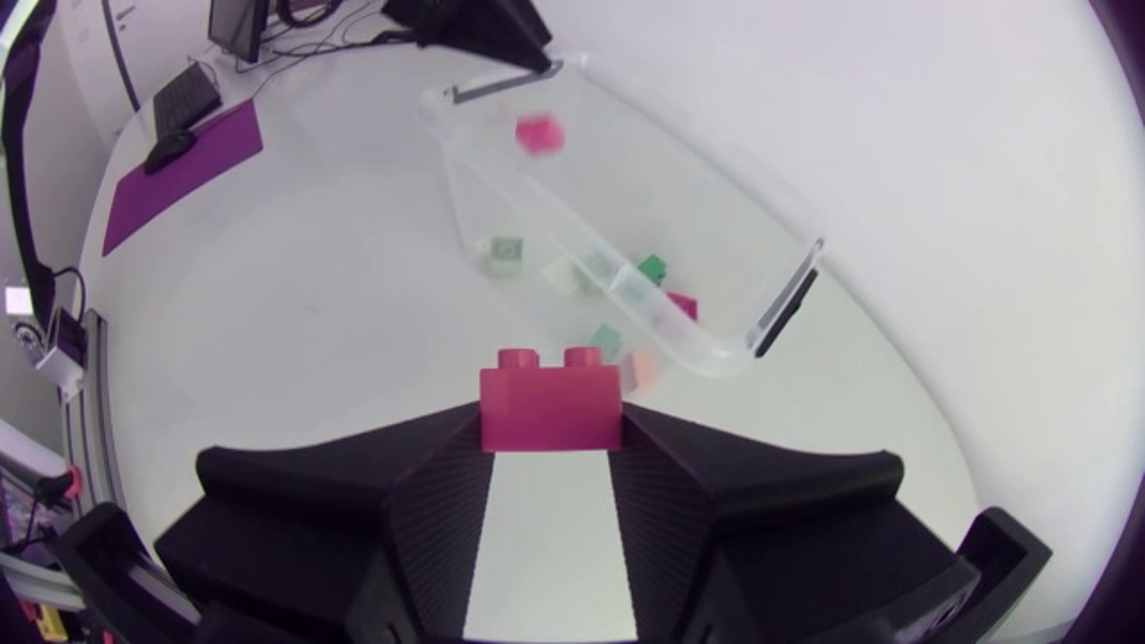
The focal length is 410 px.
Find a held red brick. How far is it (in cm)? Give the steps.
Pixel: (550, 401)
Opposite edges: (480, 399), (621, 399)
Size in the image = 621 - 480 = 141 px
Real size ≈ 3.1 cm
Depth = focal length × real size / size in the image = 410 × 3.1 / 141 = 9.0 cm
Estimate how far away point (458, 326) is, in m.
0.362
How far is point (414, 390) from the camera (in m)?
0.322
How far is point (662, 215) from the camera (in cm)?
37.0
